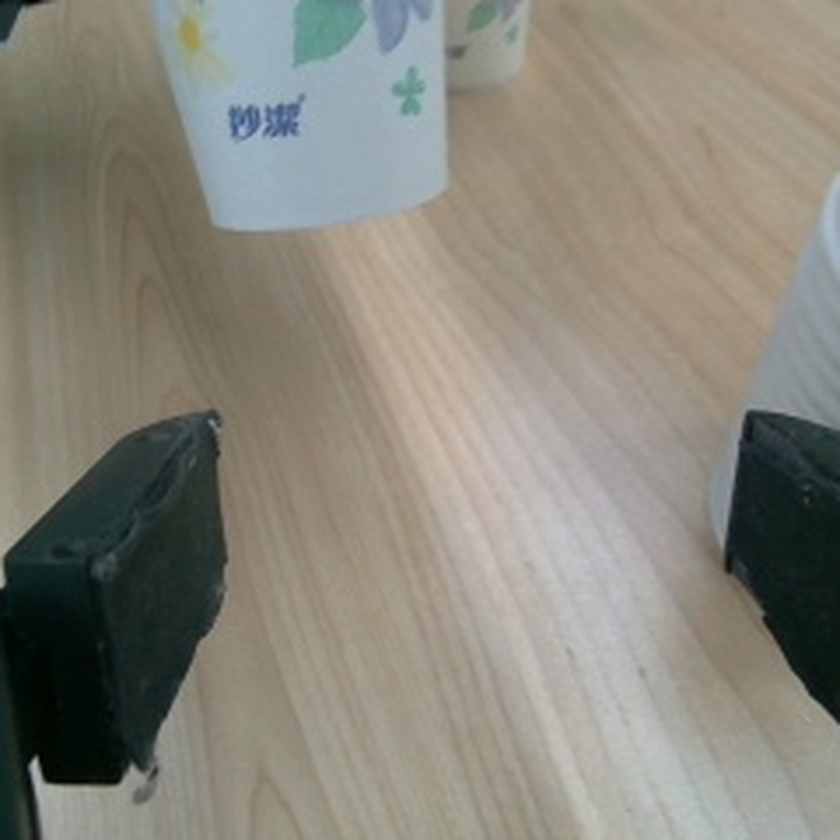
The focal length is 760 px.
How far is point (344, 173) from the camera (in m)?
0.148
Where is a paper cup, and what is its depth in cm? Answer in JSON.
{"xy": [306, 78], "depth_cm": 13.9}
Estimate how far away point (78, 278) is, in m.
0.290
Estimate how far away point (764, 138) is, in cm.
29.5
